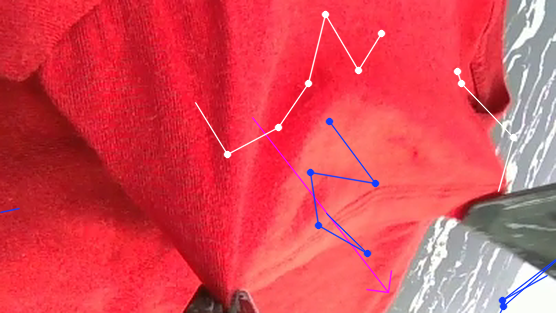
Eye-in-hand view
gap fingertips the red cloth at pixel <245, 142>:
4 cm
